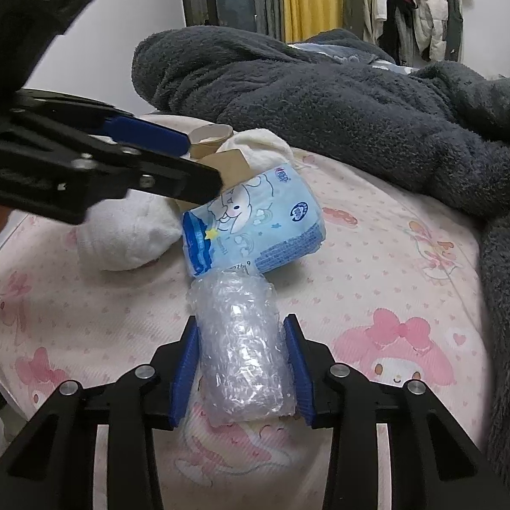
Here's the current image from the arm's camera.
If a loop walks image rows from top to bottom, which of the tissue pack or the bubble wrap roll does it hit first?
=> the tissue pack
If the picture were flipped upside down, would the bubble wrap roll be above the tissue pack?
=> yes
